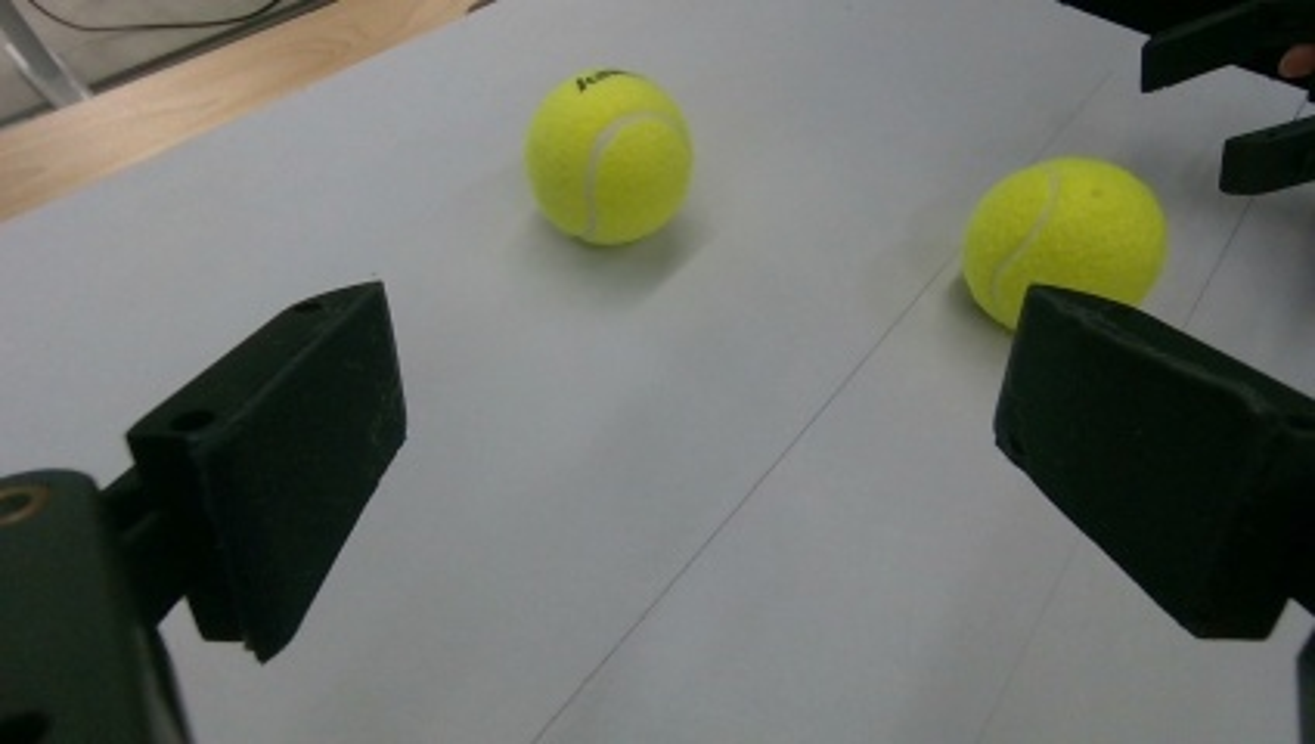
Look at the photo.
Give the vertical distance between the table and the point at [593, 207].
around 3.5 cm
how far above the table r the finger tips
around 11.9 cm
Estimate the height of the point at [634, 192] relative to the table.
around 4.1 cm
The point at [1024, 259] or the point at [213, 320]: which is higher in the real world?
the point at [1024, 259]
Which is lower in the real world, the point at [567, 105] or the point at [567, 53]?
the point at [567, 53]
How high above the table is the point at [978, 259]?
around 3.0 cm
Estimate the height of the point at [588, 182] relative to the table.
around 4.4 cm
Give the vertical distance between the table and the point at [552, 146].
around 5.0 cm
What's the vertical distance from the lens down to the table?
around 20.4 cm
